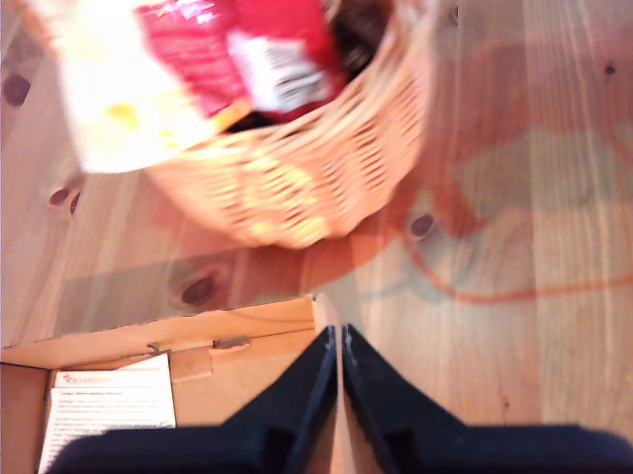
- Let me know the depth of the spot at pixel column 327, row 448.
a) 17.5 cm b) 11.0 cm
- b) 11.0 cm
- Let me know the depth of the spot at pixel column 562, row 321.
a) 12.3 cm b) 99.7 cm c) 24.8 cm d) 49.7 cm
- c) 24.8 cm
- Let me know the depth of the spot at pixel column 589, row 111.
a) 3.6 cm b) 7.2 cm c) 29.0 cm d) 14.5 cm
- c) 29.0 cm
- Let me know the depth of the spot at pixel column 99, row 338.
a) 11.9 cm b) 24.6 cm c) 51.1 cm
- b) 24.6 cm
